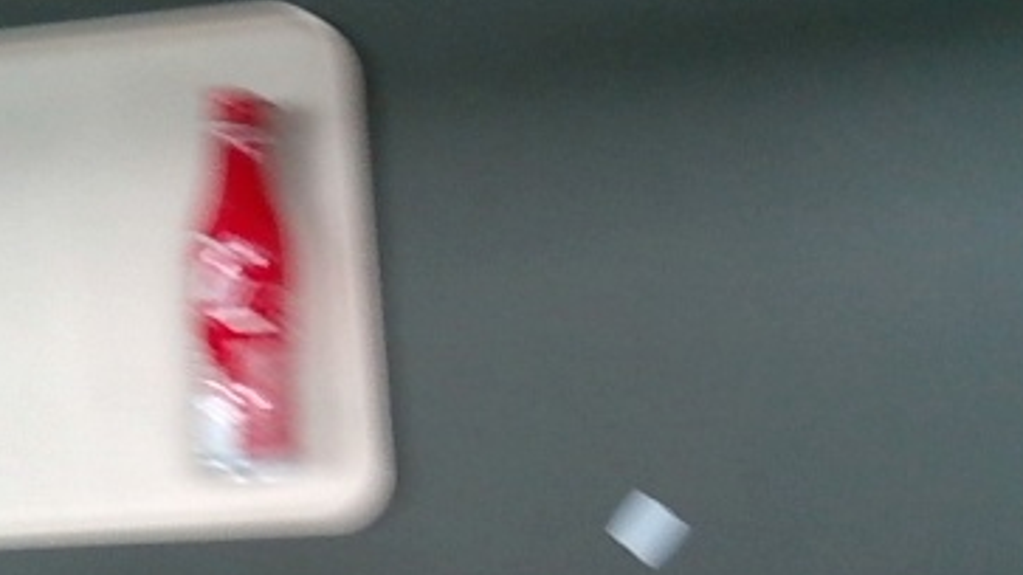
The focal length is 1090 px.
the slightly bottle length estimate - 8 inches
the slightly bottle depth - 21 inches
